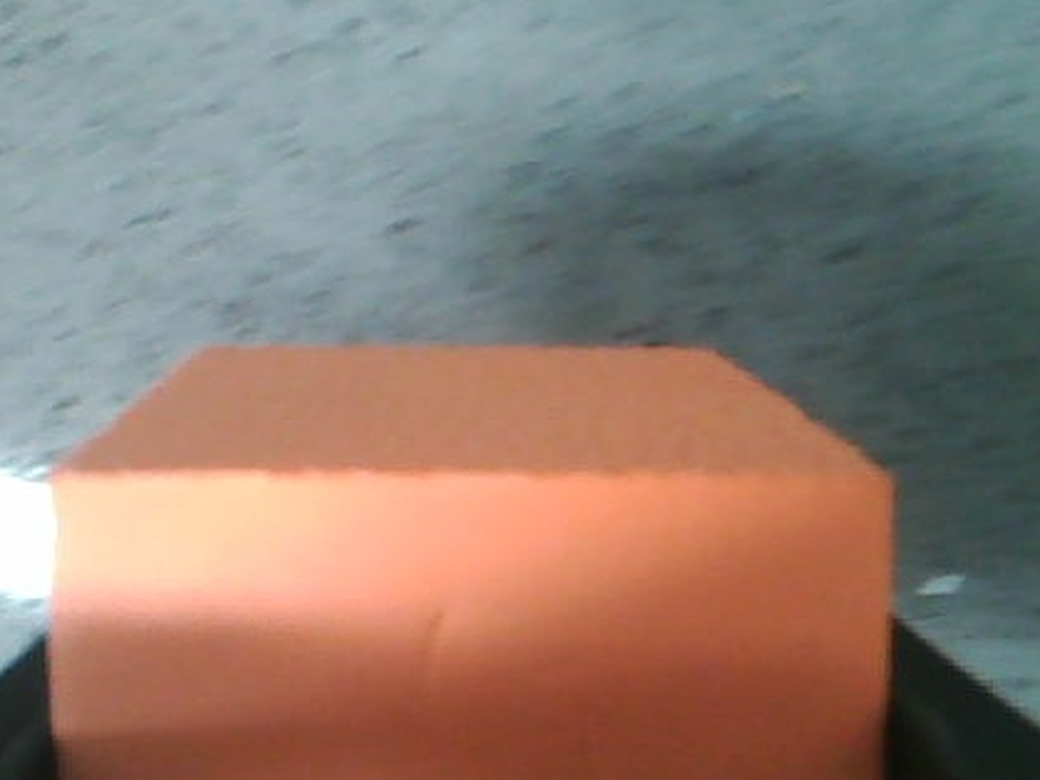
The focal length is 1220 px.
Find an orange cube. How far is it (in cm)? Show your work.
Location: (445, 639)
Endpoints: (50, 642), (887, 642)
Size in the image = 887 − 50 = 837 px
Actual size ≈ 5.9 cm
Distance from the camera = focal length × actual size / size in the image = 1220 × 5.9 / 837 = 8.6 cm
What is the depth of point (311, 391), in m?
0.112
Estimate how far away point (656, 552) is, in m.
0.086
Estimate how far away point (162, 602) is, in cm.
8.5
